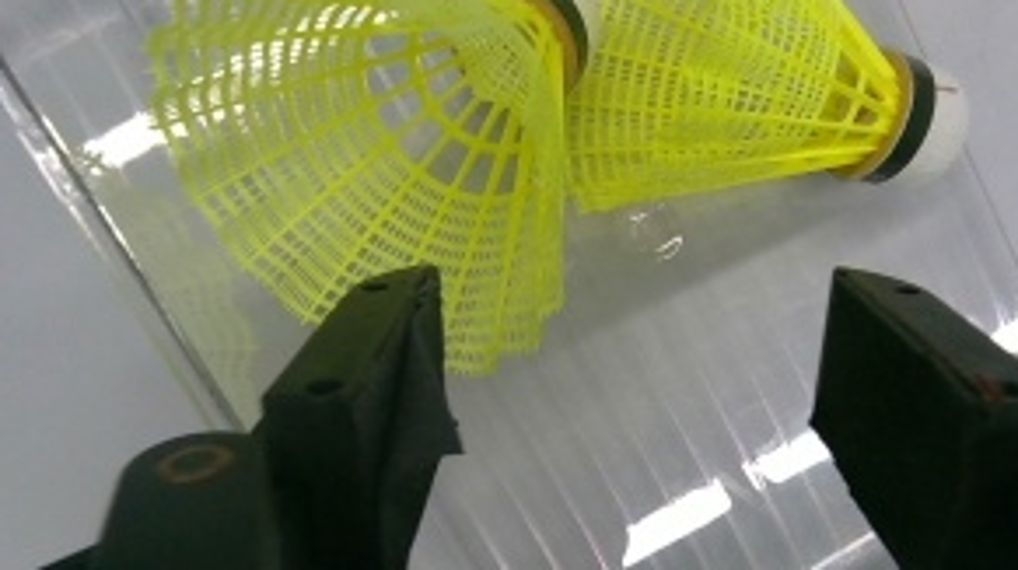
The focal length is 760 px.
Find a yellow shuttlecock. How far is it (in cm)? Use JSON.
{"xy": [739, 89], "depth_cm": 12.4}
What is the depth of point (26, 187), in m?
0.158
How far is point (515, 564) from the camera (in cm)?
17.9
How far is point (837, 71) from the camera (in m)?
0.142
